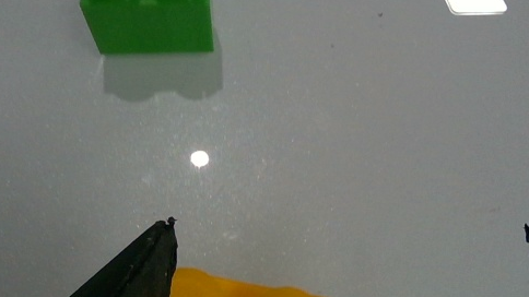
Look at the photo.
[request] Is the gripper's horizontal pixel coordinate smaller or larger than the green brick @ (147, 0)'s, when x is measured from the left edge of the camera image?
[reply] larger
[request] Would tapping the green brick @ (147, 0) from the left move it closer to the middle of the image?
[reply] yes
